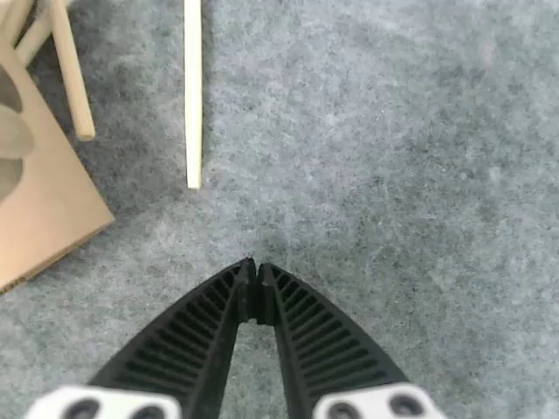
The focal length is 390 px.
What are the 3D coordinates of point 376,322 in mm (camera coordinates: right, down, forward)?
(34, 44, 154)

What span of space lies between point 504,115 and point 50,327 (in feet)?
0.644

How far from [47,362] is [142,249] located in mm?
51

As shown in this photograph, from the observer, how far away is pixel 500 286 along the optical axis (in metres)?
0.159

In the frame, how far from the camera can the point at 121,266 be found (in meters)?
0.147

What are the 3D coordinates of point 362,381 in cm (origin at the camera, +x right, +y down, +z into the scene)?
(1.6, 3.7, 8.6)

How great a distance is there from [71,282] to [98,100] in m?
0.070

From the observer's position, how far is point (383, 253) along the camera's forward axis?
15.7 centimetres

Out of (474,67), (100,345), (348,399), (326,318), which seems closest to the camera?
(348,399)

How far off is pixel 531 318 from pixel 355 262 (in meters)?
0.074

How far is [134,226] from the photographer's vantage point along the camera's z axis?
14.9 centimetres

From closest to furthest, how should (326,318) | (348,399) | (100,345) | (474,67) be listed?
(348,399), (326,318), (100,345), (474,67)

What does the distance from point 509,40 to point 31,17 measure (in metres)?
0.194

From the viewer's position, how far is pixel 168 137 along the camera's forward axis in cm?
15.4

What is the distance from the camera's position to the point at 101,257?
0.147 m

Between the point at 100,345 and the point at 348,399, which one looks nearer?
the point at 348,399

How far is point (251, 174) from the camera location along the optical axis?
0.509 feet

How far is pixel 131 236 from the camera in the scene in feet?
0.488

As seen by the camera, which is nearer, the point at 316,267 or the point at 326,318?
the point at 326,318

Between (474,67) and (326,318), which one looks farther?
(474,67)

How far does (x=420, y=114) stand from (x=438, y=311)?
80 mm

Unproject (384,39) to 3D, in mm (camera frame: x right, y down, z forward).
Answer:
(40, -71, 165)

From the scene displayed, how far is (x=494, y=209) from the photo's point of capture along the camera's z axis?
0.531 feet
